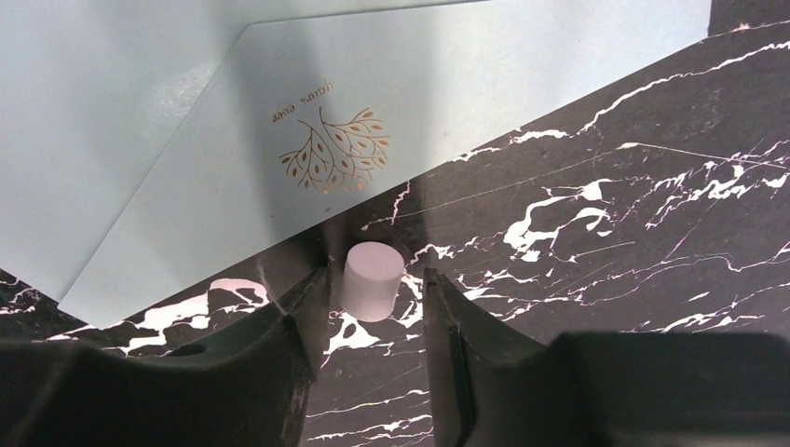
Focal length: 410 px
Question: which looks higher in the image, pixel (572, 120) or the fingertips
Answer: Pixel (572, 120).

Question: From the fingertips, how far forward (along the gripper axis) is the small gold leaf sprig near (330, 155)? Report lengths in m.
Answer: 0.011 m.

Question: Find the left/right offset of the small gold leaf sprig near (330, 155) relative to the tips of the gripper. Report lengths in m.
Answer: Left 0.011 m.

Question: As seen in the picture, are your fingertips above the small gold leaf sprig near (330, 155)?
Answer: No.

